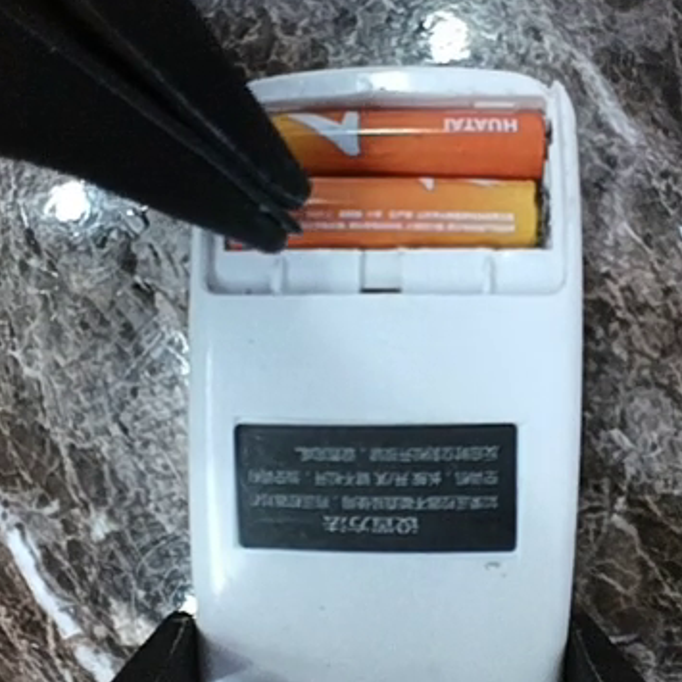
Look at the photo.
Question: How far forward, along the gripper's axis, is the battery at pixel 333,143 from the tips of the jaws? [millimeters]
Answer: About 29 millimeters.

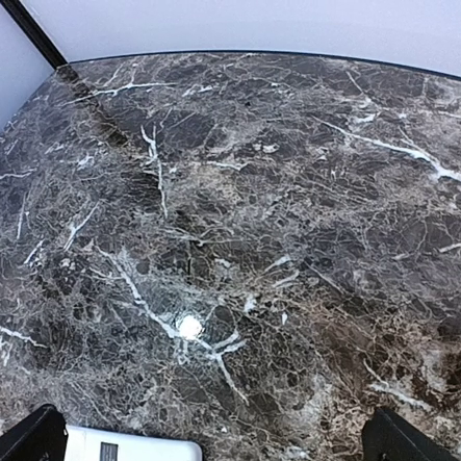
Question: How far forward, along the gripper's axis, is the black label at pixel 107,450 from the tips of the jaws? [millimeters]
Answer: About 90 millimeters.

